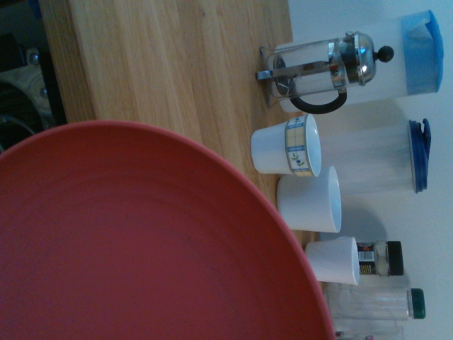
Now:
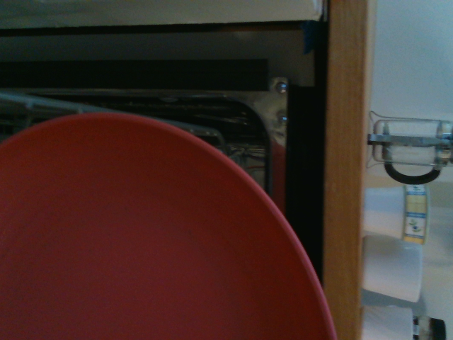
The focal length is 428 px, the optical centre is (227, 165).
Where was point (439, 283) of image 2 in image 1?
[405, 211]
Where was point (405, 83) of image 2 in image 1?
[330, 14]
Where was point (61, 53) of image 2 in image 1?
out of view
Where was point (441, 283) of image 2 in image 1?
[407, 211]
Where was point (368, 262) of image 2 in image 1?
[282, 203]
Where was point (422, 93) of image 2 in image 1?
[349, 19]
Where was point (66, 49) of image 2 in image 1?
out of view
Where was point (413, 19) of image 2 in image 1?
out of view
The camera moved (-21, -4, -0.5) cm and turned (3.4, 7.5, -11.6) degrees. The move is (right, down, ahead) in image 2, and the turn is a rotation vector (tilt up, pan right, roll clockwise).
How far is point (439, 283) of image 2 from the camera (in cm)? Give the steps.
Match in image 1: (405, 211)
Lens distortion: small
With the camera's turn undone = (405, 211) rotated by (-3.4, -7.5, 11.6) degrees = (329, 263)
Shift in x = 329 - 439 = -110 px
Pixels from centre = 329 - 227 = 102 px
Depth = (focal length * move right - pixels from centre * move ahead) / shift = (428 * (-21) - 102 * (-0.5)) / (-110) = (-8988 - (-51)) / (-110) = -8937 / (-110) = 81.2 cm
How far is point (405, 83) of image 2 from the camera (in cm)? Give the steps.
Match in image 1: (330, 14)
Lens distortion: small
With the camera's turn undone = (330, 14) rotated by (-3.4, -7.5, 11.6) degrees = (296, 62)
Shift in x = 296 - 405 = -109 px
Pixels from centre = 296 - 227 = 69 px
Depth = (focal length * move right - pixels from centre * move ahead) / shift = (428 * (-21) - 69 * (-0.5)) / (-109) = (-8988 - (-34.5)) / (-109) = -8953.5 / (-109) = 82.1 cm
